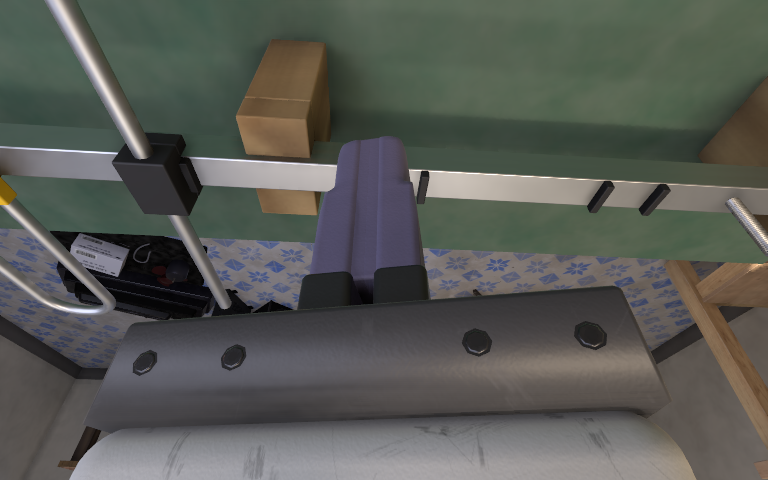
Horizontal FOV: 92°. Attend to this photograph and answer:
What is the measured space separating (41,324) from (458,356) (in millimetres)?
3281

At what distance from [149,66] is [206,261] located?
0.388 ft

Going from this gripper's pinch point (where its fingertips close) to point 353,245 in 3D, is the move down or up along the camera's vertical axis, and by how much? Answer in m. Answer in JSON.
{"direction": "down", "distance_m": 0.021}

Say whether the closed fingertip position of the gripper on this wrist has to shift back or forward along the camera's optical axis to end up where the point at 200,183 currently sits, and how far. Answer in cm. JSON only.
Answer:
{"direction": "forward", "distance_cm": 5.2}

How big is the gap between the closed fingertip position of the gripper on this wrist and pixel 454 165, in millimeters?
61

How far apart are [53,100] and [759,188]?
399mm

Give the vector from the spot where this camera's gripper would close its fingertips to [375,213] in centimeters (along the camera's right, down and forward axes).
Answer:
(-0.1, 1.3, -3.5)

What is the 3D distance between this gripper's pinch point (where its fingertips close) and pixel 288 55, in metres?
0.110

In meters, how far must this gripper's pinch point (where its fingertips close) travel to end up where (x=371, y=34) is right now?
0.116

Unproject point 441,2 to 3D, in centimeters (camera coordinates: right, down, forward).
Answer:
(2.9, -12.1, 18.9)

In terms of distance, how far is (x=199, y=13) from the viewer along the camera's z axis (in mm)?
195

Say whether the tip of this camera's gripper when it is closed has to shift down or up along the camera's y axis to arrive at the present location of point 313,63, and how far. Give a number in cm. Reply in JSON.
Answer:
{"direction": "up", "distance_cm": 7.0}

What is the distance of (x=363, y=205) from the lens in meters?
0.097

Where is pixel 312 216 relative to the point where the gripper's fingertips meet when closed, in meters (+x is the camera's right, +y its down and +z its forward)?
(-0.059, 0.000, 0.186)

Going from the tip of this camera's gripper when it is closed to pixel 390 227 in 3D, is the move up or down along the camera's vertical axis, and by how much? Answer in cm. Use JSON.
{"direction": "down", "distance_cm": 1.7}

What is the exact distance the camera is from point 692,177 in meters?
0.183

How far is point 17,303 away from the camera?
219.7 cm

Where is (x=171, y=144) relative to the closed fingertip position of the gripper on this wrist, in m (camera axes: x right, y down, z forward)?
(-0.093, -0.022, 0.035)

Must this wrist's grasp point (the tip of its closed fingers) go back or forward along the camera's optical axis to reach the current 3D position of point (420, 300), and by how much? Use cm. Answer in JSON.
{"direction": "back", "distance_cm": 6.0}

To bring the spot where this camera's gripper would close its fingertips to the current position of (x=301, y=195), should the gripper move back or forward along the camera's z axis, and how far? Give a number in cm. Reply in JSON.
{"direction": "forward", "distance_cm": 6.2}
